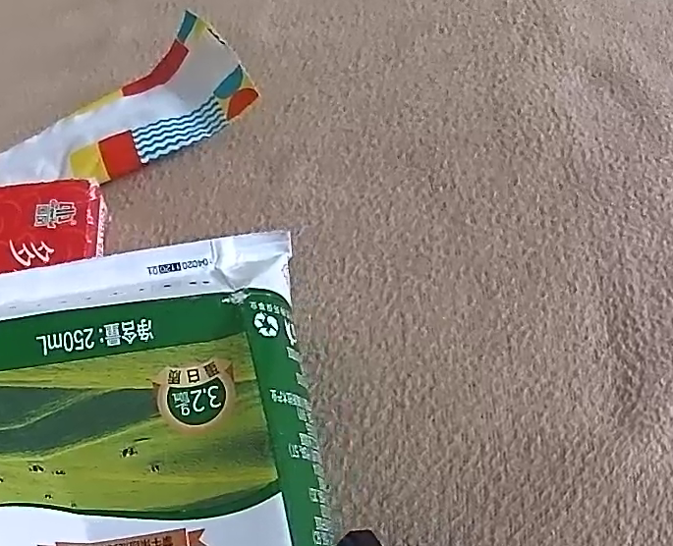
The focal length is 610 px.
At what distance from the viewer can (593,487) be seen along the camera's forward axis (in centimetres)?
11.5

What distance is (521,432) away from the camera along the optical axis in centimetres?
12.4

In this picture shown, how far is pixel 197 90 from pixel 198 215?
45mm

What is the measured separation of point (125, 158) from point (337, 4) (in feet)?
0.311

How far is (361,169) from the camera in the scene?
0.165m

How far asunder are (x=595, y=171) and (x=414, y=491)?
0.097 meters

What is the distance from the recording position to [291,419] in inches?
4.13

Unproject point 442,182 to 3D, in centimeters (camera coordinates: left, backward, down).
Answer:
(-2.9, -15.8, -2.4)

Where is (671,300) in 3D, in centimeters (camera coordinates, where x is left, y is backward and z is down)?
(-8.3, -13.2, 0.2)

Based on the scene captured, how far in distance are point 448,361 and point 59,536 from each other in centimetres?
8.9

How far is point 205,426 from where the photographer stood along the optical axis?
101 mm

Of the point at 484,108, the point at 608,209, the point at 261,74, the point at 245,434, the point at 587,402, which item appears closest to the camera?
the point at 245,434

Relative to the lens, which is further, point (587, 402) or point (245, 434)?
point (587, 402)

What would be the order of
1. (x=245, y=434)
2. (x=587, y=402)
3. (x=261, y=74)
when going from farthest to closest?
(x=261, y=74) → (x=587, y=402) → (x=245, y=434)

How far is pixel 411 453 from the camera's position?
4.93 inches

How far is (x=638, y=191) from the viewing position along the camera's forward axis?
5.80 inches

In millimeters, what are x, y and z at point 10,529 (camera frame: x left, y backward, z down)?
(53, -83, 42)

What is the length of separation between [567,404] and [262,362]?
0.224 ft

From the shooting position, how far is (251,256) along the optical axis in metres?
0.126

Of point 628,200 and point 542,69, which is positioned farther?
point 542,69

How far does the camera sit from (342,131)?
173 millimetres
